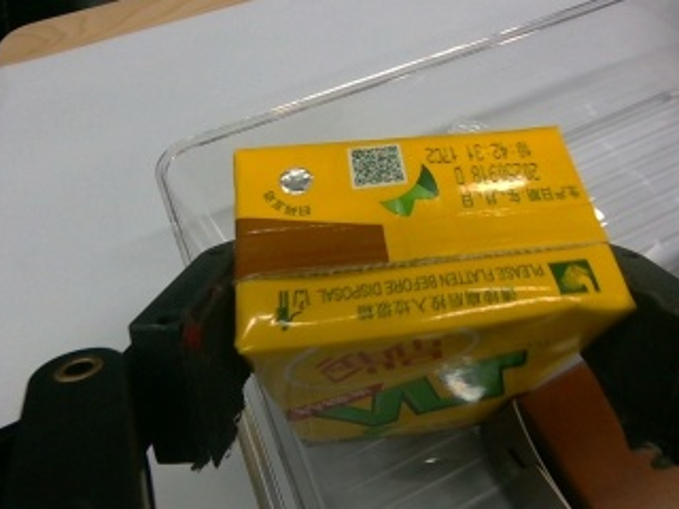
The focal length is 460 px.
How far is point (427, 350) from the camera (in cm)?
8.0
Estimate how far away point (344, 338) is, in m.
0.066
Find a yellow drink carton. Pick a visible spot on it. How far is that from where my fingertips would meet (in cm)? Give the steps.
Where the fingertips would meet: at (415, 281), depth ~ 11.2 cm
Yellow drink carton: at (431, 285), depth ~ 6.9 cm
Forward = object depth - fingertip depth = 6.9 - 11.2 = -4.3 cm
Right of the fingertips ~ -0.2 cm
Down from the fingertips ~ -0.2 cm
Total distance = sqrt(forward**2 + right**2 + down**2) = sqrt((-4.3)**2 + (-0.2)**2 + (-0.2)**2) = 4.3 cm
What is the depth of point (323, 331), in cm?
6.6
